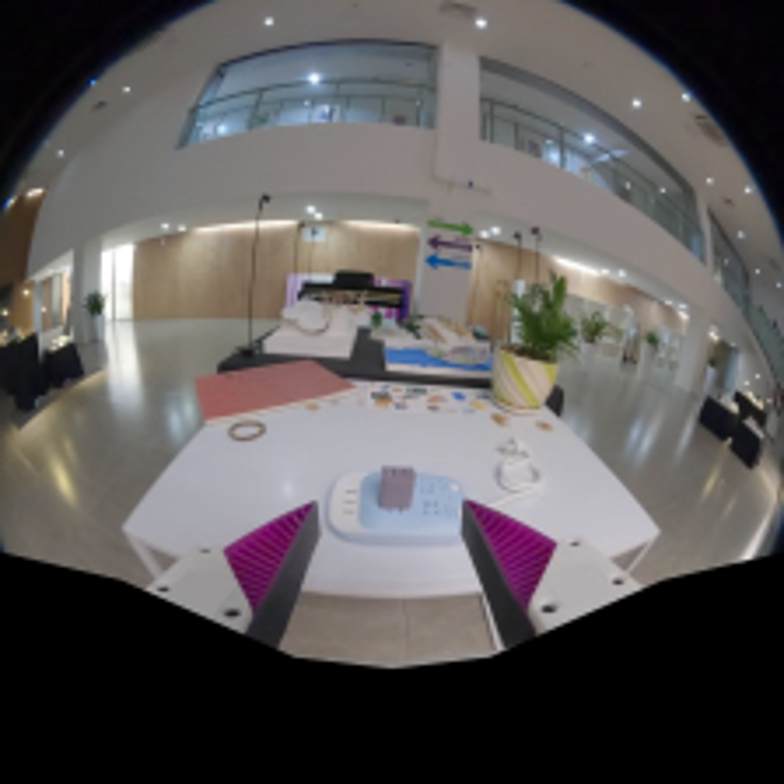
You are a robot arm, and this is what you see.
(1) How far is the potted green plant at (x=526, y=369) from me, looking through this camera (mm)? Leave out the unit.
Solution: 668
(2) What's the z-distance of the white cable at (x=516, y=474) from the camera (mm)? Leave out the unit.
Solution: 491
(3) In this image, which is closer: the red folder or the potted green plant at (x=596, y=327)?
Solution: red folder
